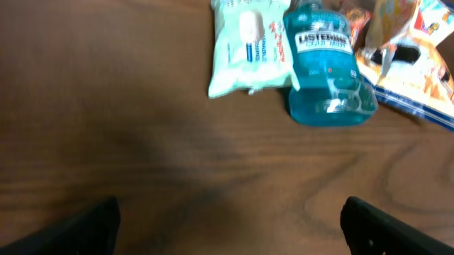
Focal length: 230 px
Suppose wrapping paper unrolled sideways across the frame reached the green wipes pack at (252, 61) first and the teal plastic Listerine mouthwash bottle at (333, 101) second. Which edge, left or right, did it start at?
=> left
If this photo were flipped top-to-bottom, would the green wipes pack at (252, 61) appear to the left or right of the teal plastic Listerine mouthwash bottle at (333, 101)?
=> left
